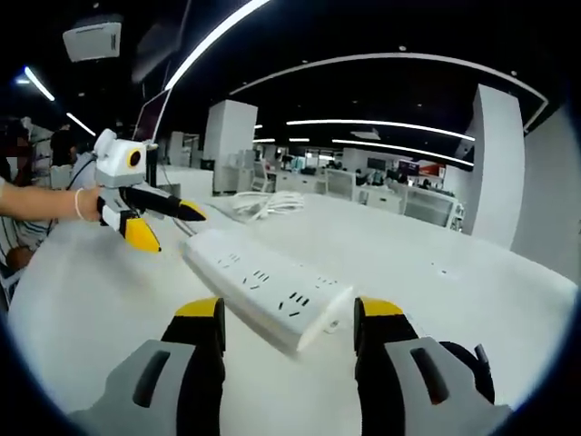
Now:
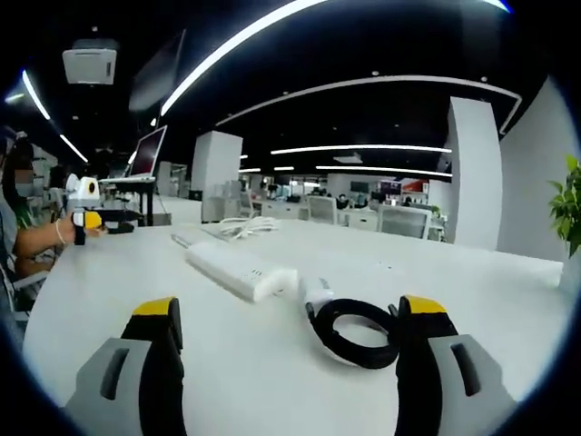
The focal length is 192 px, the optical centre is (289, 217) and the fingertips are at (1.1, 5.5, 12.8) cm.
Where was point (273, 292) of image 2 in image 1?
[324, 328]
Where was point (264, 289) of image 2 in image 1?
[315, 332]
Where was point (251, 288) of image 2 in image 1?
[295, 333]
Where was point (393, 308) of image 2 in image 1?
[484, 349]
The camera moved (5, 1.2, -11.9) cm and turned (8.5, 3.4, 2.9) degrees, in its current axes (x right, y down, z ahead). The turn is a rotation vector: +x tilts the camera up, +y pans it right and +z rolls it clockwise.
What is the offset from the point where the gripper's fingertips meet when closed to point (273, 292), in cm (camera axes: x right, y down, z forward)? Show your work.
Match in image 1: (324, 328)
Lens distortion: too large to triangulate
Depth by eye: about 25.0 cm
Right of the camera: about -2.2 cm
Down from the camera: about 10.2 cm
Offset = (right, down, depth) - fingertips = (-2.2, 10.2, 25.0) - (1.1, 5.5, 12.8) = (-3.3, 4.7, 12.2) cm
Would the fingertips close on that exact spot? no
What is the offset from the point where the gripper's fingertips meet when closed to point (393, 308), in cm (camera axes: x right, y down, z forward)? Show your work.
Match in image 1: (484, 349)
Lens distortion: too large to triangulate
Depth by eye: about 17.9 cm
Right of the camera: about 11.9 cm
Down from the camera: about 10.4 cm
Offset = (right, down, depth) - fingertips = (11.9, 10.4, 17.9) - (1.1, 5.5, 12.8) = (10.8, 4.9, 5.1) cm
Would the fingertips close on that exact spot? no
